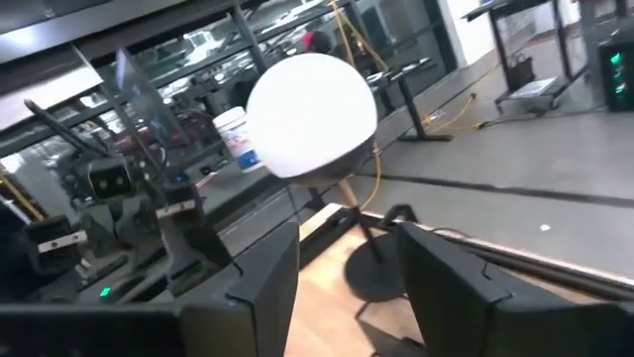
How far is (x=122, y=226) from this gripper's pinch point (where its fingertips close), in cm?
36.8

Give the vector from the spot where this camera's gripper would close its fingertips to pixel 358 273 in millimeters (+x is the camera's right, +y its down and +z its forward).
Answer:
(55, 151, 482)

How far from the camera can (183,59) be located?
387.9 cm

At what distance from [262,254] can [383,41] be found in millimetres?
5297

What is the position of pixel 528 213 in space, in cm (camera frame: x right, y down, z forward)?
(125.0, 20.2, 194.7)

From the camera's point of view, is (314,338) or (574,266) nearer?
(574,266)

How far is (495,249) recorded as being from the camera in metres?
0.498

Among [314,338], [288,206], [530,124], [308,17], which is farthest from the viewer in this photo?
[308,17]

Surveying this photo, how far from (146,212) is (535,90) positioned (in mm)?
3746

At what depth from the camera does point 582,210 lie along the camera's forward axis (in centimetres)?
178.2

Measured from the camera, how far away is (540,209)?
193.3 cm

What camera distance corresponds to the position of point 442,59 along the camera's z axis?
5.351 metres

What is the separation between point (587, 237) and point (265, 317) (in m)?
2.066

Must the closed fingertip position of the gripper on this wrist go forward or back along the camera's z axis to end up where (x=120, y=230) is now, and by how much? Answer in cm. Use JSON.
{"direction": "forward", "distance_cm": 27.2}

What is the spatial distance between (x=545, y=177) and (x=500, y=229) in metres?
0.595

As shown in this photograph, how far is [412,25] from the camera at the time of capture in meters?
4.997

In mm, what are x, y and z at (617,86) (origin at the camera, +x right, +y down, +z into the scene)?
(2273, -720, 2467)

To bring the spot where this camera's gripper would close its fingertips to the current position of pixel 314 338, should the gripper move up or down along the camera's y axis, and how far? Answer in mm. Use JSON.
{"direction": "down", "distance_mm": 241}

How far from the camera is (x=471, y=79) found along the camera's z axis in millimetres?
4877

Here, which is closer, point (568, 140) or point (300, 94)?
point (300, 94)

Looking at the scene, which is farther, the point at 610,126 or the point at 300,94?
the point at 610,126

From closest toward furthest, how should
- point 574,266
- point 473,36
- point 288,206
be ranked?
point 574,266 → point 288,206 → point 473,36

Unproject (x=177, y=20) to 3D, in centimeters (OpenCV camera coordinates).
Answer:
(-168.0, -185.6, 372.3)

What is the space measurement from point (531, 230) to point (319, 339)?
5.792 ft

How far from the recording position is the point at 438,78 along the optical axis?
212.79 inches

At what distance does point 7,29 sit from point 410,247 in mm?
4136

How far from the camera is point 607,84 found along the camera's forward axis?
98.69 inches
